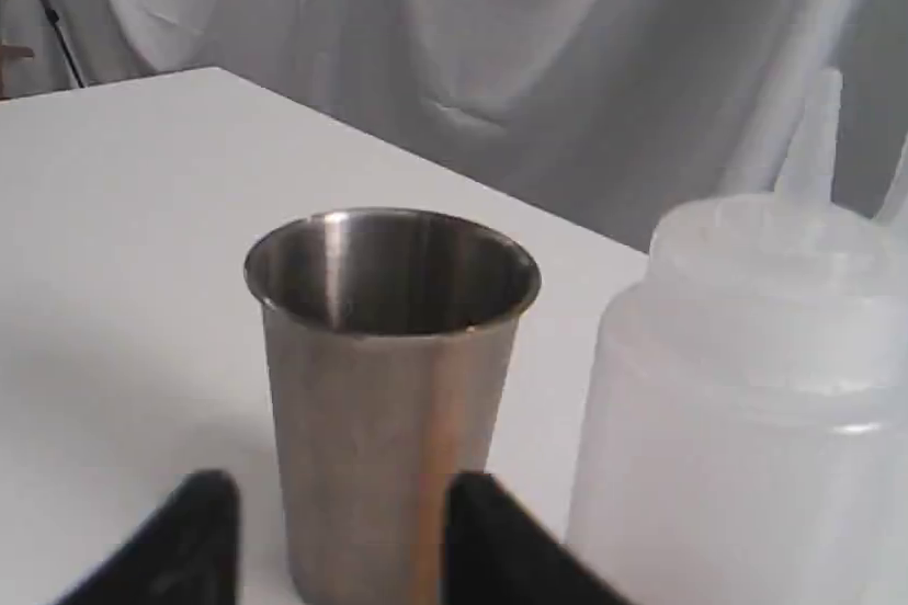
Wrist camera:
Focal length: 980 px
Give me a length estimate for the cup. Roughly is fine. It's 14 centimeters long.
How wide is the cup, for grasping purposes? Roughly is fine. About 7 centimeters, judging by the image.
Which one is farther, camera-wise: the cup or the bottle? The farther one is the cup.
